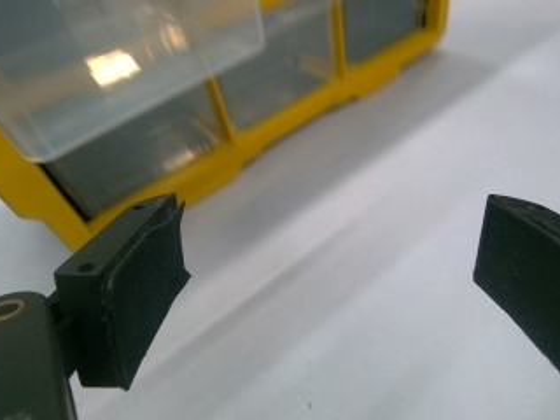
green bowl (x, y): not in this picture
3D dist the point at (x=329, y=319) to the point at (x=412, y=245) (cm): 7
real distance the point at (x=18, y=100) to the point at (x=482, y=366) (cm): 22
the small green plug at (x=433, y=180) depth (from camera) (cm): not in this picture
